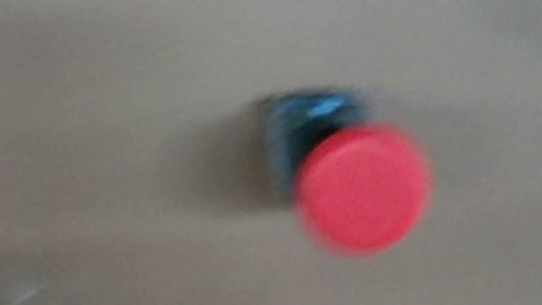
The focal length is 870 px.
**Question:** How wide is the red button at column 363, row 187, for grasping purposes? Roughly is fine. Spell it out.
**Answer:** Four centimetres

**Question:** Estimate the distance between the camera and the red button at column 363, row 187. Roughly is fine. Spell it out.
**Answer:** Twenty-six centimetres

